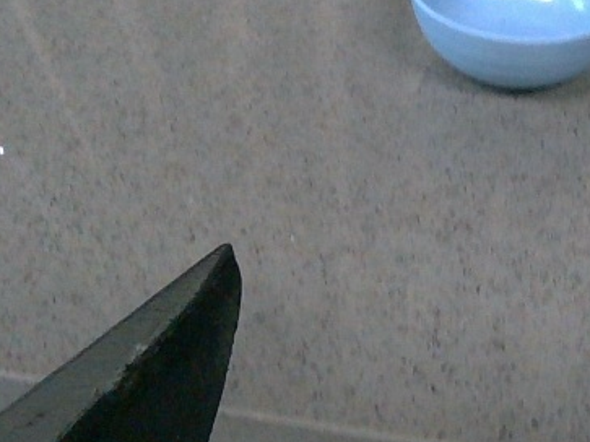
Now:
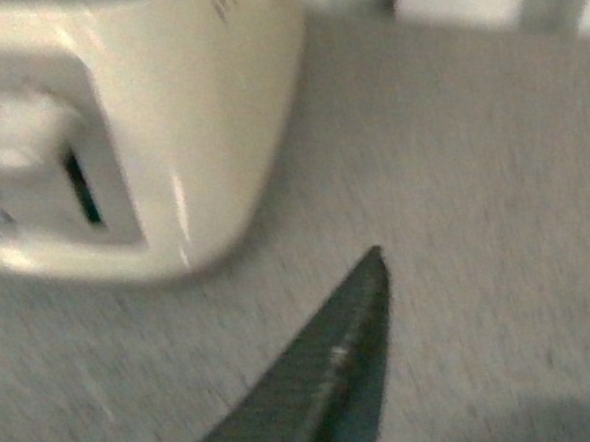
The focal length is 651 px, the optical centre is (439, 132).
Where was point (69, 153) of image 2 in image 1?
out of view
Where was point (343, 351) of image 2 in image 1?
on the gripper
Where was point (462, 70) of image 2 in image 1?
out of view
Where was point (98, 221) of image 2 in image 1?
out of view
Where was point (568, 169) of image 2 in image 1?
out of view
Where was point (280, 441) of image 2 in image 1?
on the gripper
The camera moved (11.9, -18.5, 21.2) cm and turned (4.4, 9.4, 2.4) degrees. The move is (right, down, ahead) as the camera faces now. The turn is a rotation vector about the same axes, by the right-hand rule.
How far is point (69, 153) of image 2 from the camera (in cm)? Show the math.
In image 1: out of view, so can't triangulate
Depth ≈ 24.3 cm
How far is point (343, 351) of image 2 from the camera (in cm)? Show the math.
In image 1: it moves with the camera, so can't triangulate
Depth ≈ 7.4 cm
